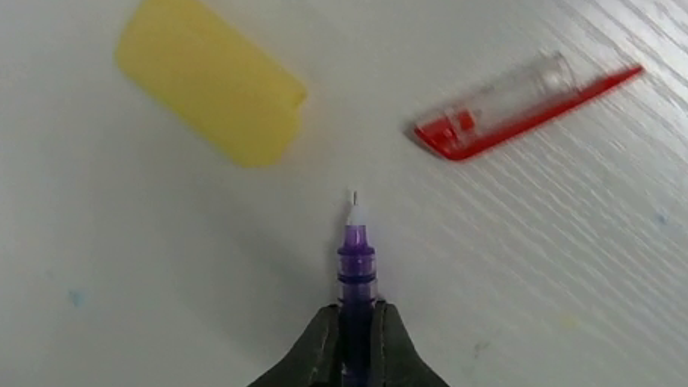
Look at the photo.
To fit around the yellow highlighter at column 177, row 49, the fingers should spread 2.3 cm.
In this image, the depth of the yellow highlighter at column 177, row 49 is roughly 12.5 cm.
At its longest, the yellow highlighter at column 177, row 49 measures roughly 4.2 cm.
